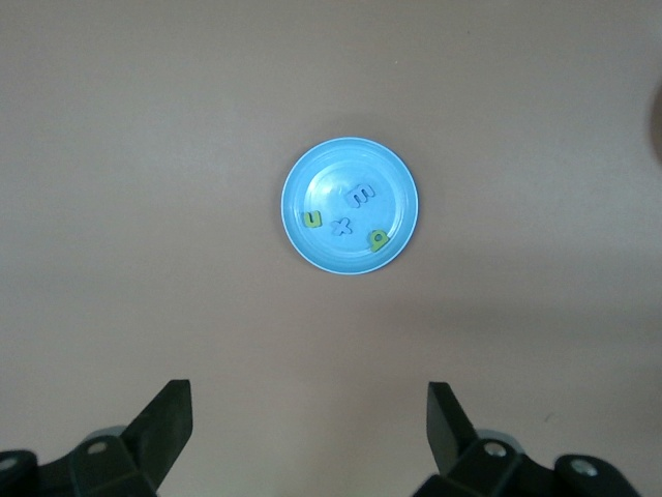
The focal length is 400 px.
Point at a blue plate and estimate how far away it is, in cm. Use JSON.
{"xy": [350, 199], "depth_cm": 59.9}
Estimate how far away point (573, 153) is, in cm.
58.6
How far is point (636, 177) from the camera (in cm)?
58.7
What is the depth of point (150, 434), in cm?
11.7
